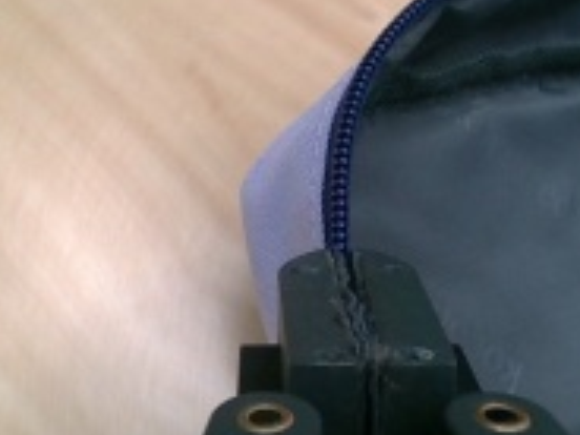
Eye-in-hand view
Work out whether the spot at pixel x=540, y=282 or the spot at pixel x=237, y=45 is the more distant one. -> The spot at pixel x=237, y=45
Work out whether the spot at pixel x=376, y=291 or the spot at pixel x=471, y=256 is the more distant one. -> The spot at pixel x=471, y=256
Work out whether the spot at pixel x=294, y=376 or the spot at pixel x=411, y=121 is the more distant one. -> The spot at pixel x=411, y=121
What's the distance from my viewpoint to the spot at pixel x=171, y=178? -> About 18 centimetres
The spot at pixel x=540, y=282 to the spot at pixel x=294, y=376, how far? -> About 12 centimetres
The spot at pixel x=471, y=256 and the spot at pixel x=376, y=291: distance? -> About 10 centimetres
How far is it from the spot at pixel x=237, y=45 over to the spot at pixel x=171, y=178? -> About 5 centimetres
